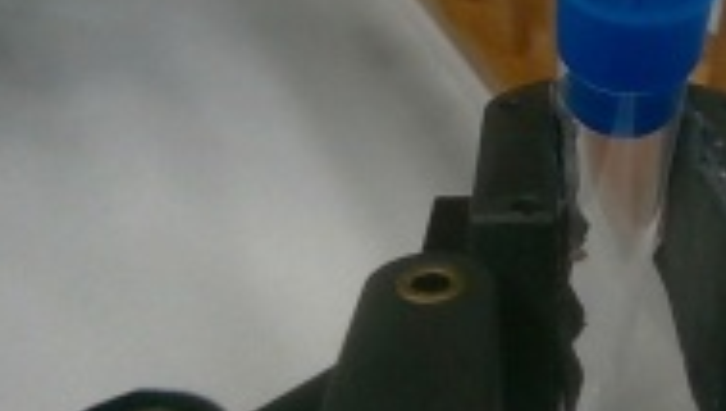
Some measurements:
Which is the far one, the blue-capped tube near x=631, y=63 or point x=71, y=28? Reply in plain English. Comparing how far the blue-capped tube near x=631, y=63 and point x=71, y=28 are from the camera, the farther is point x=71, y=28.
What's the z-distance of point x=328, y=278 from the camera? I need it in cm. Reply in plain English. Point x=328, y=278 appears at a camera distance of 24.7 centimetres.
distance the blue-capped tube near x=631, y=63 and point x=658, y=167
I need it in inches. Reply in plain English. The distance of the blue-capped tube near x=631, y=63 from point x=658, y=167 is about 0.7 inches.
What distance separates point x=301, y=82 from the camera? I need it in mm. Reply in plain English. The distance between the lens and point x=301, y=82 is 287 millimetres.
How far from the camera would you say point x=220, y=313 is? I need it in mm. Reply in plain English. The camera is separated from point x=220, y=313 by 248 millimetres.
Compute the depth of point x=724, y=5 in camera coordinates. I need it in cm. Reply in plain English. The range from the camera to point x=724, y=5 is 19.5 centimetres.
